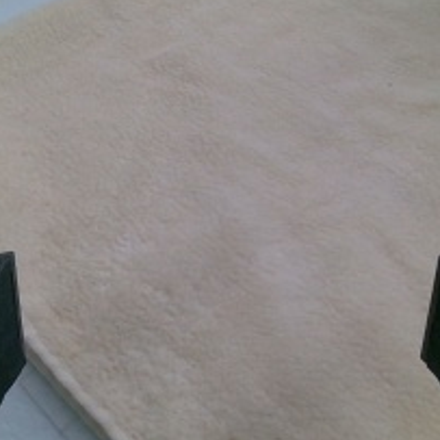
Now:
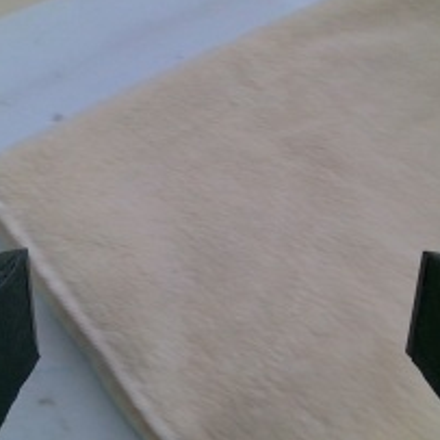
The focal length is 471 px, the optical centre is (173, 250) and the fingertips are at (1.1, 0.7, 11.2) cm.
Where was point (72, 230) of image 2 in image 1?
out of view
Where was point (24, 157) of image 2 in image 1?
out of view
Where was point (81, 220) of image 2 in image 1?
out of view
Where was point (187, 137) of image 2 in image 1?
[51, 66]
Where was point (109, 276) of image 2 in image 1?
out of view
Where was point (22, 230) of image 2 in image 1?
out of view
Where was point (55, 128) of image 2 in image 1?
out of view
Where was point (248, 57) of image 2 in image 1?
out of view
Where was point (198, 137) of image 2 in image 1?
[62, 65]
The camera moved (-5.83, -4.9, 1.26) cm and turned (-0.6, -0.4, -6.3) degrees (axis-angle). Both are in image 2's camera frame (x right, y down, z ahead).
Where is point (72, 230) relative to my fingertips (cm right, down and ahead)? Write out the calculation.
Same point in image 1: out of view, so can't triangulate
Depth by eye ≈ 19.2 cm
Right of the camera = (x - centre x) · depth / focal length = (72 - 173) · 19.2 / 471 = -4.1 cm
Down from the camera = (y - centre y) · depth / focal length = (230 - 250) · 19.2 / 471 = -0.8 cm
From the fingertips = (right, down, depth) - fingertips = (-4.1, -0.8, 19.2) - (1.1, 0.7, 11.2) = (-5.2, -1.5, 8.0) cm
If I closed now, would that point be between the fingertips? no
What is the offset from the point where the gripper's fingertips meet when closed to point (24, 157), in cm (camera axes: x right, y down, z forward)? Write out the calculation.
Same point in image 1: out of view, so can't triangulate
Depth by eye ≈ 20.6 cm
Right of the camera = (x - centre x) · depth / focal length = (24 - 173) · 20.6 / 471 = -6.5 cm
Down from the camera = (y - centre y) · depth / focal length = (157 - 250) · 20.6 / 471 = -4.1 cm
From the fingertips = (right, down, depth) - fingertips = (-6.5, -4.1, 20.6) - (1.1, 0.7, 11.2) = (-7.6, -4.8, 9.4) cm
If I closed now, would that point be between the fingertips? no
